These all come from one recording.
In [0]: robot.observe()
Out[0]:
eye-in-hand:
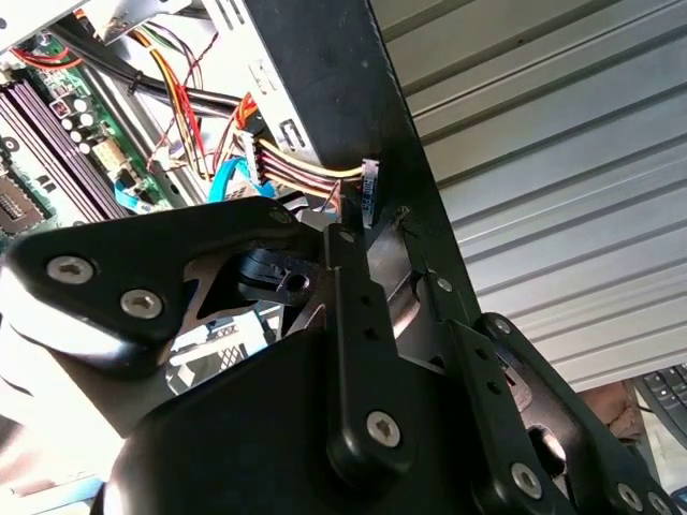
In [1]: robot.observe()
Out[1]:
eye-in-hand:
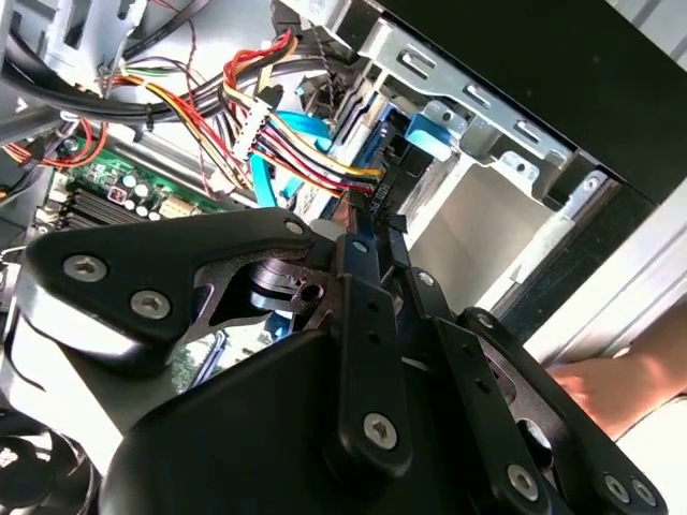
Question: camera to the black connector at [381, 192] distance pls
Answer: 166 millimetres

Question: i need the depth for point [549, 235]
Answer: 165 millimetres

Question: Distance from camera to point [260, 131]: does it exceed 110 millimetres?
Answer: yes

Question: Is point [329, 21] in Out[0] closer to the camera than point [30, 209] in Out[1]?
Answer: yes

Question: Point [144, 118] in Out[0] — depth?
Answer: 315 millimetres

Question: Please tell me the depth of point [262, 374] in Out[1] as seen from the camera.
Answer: 72 millimetres

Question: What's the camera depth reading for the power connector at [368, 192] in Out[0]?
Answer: 154 millimetres

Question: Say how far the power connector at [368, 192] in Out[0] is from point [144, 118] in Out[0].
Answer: 239 millimetres

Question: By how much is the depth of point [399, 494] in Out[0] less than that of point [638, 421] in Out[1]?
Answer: 353 millimetres

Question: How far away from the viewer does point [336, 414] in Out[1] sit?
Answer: 65 millimetres

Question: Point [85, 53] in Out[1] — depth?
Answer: 223 millimetres

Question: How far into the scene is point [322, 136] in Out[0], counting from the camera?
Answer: 152 millimetres

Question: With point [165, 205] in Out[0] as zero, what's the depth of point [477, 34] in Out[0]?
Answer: -45 millimetres

